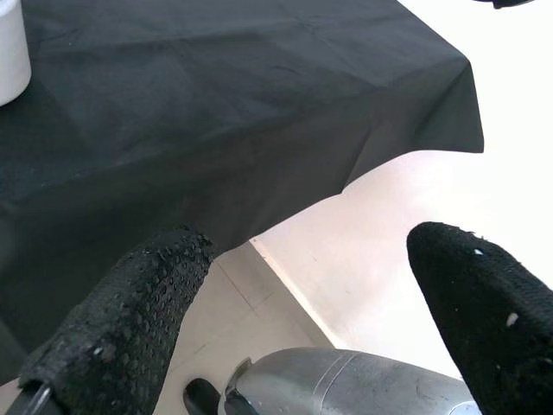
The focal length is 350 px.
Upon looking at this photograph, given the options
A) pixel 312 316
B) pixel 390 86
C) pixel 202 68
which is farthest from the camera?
pixel 312 316

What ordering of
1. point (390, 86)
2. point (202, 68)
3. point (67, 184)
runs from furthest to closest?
point (390, 86) → point (202, 68) → point (67, 184)

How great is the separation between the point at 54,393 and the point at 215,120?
0.169 metres

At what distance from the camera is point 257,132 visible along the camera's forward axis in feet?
0.699

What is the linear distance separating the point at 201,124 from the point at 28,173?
0.281 ft

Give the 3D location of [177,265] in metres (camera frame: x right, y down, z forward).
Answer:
(-0.023, 0.013, 0.078)

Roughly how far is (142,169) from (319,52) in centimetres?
19.5

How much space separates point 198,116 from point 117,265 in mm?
142

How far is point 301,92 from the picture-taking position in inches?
9.76

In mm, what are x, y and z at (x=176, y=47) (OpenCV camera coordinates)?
(-67, -104, 226)

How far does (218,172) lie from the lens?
0.680 feet

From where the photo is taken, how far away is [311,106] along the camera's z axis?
0.244m

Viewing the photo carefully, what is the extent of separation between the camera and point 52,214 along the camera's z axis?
14.6 cm

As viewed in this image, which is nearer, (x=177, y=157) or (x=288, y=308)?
(x=177, y=157)

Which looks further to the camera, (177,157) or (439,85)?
(439,85)

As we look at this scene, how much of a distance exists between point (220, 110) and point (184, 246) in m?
0.141

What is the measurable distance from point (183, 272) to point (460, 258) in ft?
0.206

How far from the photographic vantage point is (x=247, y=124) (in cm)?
20.9

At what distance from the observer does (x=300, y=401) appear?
27.9cm

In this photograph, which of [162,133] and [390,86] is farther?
[390,86]

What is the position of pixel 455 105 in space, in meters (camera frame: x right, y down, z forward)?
(0.215, -0.126, 0.425)

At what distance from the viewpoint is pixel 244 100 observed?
22.1 cm

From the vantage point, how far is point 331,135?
0.276 m
